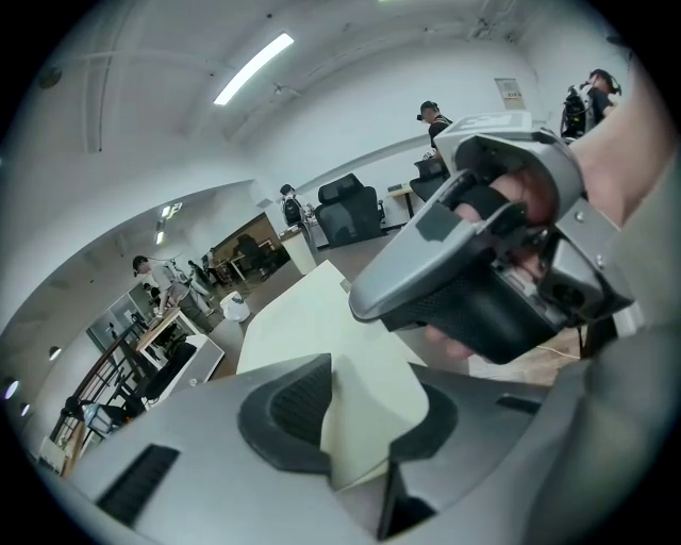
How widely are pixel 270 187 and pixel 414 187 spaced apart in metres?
3.00

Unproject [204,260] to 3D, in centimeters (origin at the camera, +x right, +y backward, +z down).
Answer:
(-443.8, -423.5, -43.4)

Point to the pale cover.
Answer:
(318, 341)

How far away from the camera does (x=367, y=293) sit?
7.6 cm

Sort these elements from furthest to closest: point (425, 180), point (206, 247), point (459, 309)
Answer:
point (206, 247) > point (425, 180) > point (459, 309)

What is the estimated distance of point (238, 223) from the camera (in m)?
3.61

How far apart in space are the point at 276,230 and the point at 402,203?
281.0 cm

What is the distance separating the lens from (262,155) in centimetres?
259.2

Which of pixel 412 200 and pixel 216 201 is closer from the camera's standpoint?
pixel 412 200

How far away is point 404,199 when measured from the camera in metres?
2.51

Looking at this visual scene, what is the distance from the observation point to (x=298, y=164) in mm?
2557

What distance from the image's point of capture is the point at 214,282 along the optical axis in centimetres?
447.3

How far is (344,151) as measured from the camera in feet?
7.45

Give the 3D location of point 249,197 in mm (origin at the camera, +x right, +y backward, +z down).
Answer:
(-2126, -3170, -1749)

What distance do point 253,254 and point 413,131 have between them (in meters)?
3.64

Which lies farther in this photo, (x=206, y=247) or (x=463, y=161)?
(x=206, y=247)

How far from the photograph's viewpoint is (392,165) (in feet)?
7.41

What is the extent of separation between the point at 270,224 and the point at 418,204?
10.336 feet
